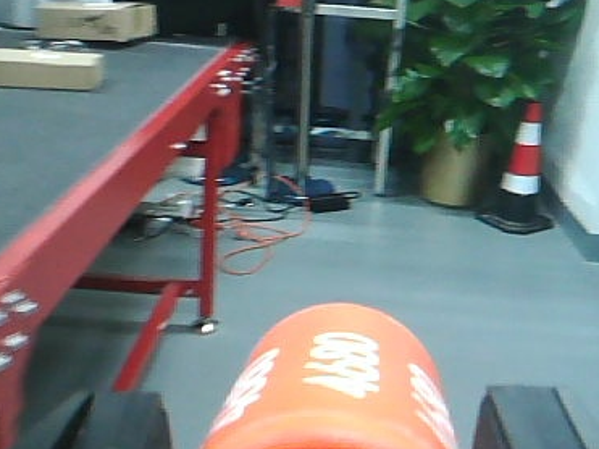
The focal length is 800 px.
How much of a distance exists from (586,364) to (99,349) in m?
1.737

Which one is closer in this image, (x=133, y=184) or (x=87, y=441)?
(x=87, y=441)

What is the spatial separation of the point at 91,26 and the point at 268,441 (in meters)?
2.344

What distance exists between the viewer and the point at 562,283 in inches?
138.54

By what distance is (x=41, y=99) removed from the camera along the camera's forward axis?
1564mm

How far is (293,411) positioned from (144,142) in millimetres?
1294

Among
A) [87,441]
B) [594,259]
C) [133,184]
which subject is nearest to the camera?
[87,441]

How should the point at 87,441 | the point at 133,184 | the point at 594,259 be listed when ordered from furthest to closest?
the point at 594,259, the point at 133,184, the point at 87,441

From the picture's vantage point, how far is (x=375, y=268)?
359.7cm

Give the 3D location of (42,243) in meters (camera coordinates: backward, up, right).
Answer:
(-0.911, -0.021, -0.291)

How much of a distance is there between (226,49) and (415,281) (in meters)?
1.361

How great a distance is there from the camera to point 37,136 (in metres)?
1.297

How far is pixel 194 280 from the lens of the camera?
3.070m

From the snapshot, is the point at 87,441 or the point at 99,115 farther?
the point at 99,115

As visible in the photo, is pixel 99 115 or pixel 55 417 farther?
pixel 99 115

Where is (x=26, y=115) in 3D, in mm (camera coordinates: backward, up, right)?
(-1426, 194, -485)

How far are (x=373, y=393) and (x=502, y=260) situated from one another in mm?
3729

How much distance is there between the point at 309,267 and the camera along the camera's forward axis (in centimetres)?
358.7

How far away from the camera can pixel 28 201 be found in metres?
1.009

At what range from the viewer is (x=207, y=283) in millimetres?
2890

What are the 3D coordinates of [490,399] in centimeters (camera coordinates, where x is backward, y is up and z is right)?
(-10.8, -2.4, 2.6)

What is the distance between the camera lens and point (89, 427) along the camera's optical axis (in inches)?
4.07

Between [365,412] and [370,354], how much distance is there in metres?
0.028
